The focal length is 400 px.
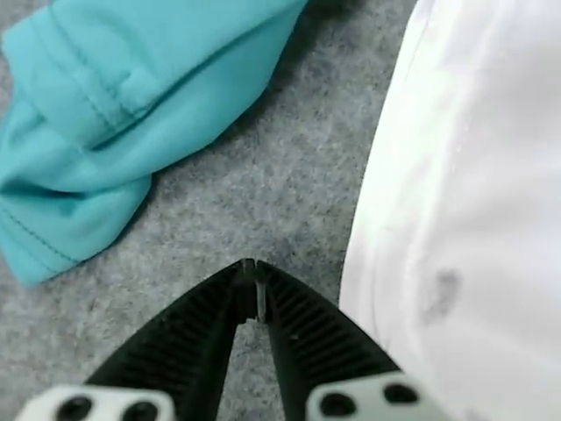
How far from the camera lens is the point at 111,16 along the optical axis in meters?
0.10

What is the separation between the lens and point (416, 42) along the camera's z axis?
0.13m

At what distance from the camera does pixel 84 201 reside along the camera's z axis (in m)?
0.13

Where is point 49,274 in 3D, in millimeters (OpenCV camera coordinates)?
(-74, 23, 134)

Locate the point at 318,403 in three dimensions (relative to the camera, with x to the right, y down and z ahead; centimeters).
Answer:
(0.9, 3.6, 7.2)

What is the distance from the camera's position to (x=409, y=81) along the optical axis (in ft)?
0.42

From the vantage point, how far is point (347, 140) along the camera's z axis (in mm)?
134

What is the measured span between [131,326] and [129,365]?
6.2 centimetres

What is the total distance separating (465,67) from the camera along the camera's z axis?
0.12 meters

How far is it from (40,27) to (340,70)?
0.09 m

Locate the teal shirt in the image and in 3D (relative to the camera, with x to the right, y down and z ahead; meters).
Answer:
(97, 123), at (-0.047, -0.022, 0.109)

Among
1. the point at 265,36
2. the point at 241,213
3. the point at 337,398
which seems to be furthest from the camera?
the point at 241,213

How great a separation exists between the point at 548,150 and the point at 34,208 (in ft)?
0.52

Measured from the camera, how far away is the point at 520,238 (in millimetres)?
126

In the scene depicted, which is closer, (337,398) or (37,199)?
(337,398)

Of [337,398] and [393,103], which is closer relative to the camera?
[337,398]

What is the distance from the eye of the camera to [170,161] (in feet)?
0.41

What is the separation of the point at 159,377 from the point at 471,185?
0.10m
